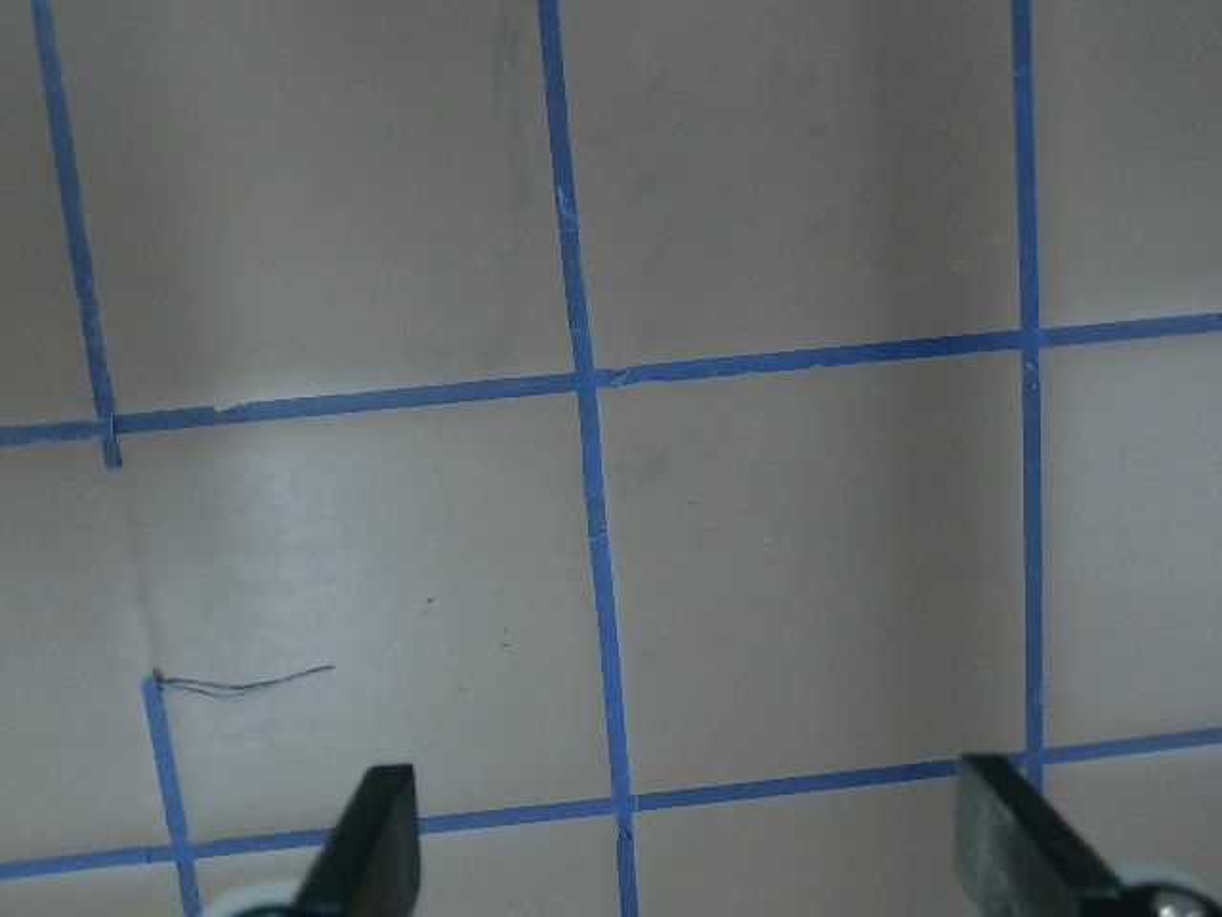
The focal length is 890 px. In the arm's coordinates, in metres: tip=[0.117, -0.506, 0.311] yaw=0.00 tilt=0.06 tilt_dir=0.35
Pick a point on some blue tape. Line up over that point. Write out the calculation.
Blue tape: pixel (69, 218)
Going straight down, the gripper lands at: (609, 518)
Gap right in the image ≈ -0.266 m
Gap up in the image ≈ 0.160 m
Image right, in the arm's axes = (cos(yaw), sin(yaw)) = (cos(0.00), sin(0.00)) = (1.000, 0.000)
Image up, in the arm's axes = (-sin(yaw), cos(yaw)) = (0.000, 1.000)
Move = gap right * image right + gap up * image up = -0.266 * (1.000, 0.000) + 0.160 * (0.000, 1.000) = (-0.266, 0.160) m
New position = tip + move = (0.117, -0.506) + (-0.266, 0.160) = (-0.149, -0.346) m
Distance to move = sqrt((-0.266)^2 + 0.160^2) = 0.310 m
Lined up before the move (within 0.02 m)? 0.310 >= 0.02, so no
